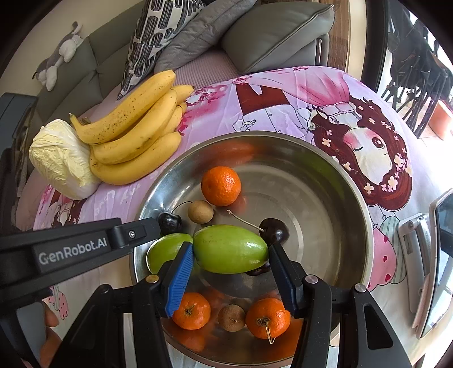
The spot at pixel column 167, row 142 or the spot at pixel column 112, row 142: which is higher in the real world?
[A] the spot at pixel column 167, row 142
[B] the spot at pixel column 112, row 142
[B]
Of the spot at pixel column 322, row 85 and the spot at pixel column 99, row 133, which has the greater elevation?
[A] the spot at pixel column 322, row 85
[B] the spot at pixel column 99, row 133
[B]
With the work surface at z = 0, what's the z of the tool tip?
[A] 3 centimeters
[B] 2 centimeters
[A]
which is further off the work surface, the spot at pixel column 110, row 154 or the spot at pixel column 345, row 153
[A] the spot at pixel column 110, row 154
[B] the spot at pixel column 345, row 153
[A]
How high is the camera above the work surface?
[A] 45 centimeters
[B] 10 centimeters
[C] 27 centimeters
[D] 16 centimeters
[D]
